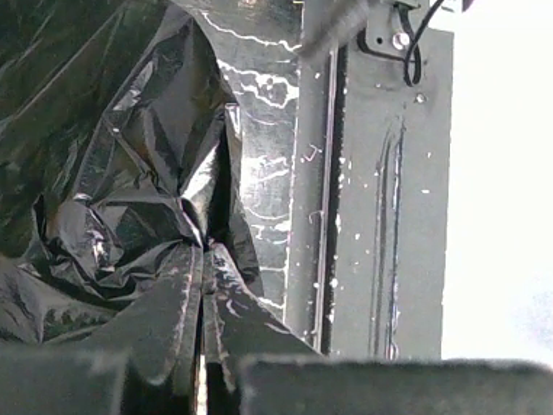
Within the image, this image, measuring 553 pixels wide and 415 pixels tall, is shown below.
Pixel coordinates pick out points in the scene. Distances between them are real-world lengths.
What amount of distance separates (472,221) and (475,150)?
0.218 feet

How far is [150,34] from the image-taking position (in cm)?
18.1

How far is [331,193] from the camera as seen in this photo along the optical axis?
0.47 meters

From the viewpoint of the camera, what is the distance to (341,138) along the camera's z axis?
472 millimetres

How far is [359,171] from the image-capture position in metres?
0.48

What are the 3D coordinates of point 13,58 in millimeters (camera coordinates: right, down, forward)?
(-108, -62, 220)

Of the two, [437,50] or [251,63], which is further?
[437,50]

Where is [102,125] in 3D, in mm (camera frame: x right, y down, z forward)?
(-50, -23, 157)

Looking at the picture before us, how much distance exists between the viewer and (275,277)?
44.1 cm

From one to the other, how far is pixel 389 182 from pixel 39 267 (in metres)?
0.39

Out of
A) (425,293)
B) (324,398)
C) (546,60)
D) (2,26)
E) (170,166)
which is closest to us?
(324,398)

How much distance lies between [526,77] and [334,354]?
1.118 feet

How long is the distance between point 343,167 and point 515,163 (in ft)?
0.69

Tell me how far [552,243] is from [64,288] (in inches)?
22.64

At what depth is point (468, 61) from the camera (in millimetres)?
547

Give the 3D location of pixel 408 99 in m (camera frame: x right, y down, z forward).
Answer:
(0.114, -0.095, 0.506)

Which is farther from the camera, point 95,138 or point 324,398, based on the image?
point 95,138

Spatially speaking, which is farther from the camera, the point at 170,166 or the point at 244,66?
the point at 244,66

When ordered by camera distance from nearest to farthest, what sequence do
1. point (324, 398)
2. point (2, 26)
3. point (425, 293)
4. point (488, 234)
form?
point (324, 398) → point (2, 26) → point (425, 293) → point (488, 234)

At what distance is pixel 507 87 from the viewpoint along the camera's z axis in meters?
0.57

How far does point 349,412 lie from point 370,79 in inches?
18.64

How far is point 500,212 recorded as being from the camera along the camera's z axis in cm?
56.9

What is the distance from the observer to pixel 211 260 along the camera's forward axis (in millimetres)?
129
